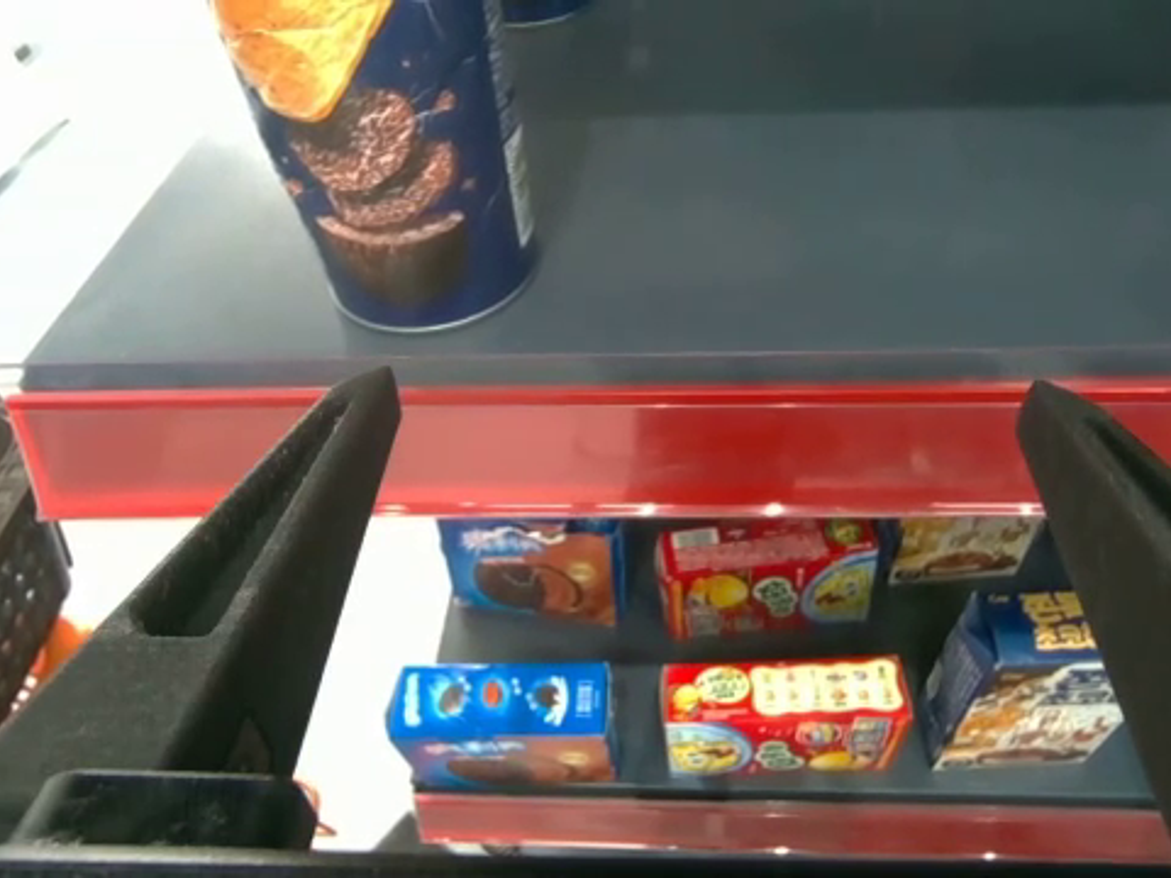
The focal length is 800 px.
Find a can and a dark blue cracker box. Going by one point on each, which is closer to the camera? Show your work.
Can: pixel (376, 74), depth ≈ 17.3 cm
Dark blue cracker box: pixel (494, 723), depth ≈ 47.6 cm
Comparison: 17.3 < 47.6
Closer to the camera: can
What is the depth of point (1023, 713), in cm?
46.2
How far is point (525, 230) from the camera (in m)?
0.228
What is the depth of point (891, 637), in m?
0.581
